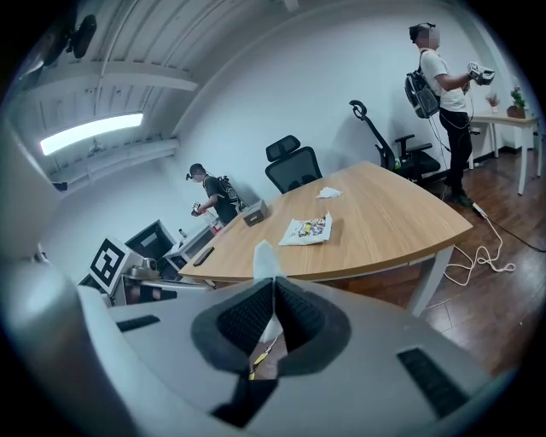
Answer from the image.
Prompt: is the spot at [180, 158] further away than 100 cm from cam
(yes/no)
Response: Yes.

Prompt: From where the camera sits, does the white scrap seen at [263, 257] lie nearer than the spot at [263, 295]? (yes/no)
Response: No.

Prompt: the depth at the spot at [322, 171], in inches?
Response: Roughly 60.3 in.

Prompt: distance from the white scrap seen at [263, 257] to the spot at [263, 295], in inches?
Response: Estimated: 1.3 in.

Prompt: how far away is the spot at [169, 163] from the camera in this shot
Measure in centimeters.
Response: Close to 222.8 cm.

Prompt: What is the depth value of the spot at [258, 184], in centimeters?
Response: The depth is 190.5 cm.

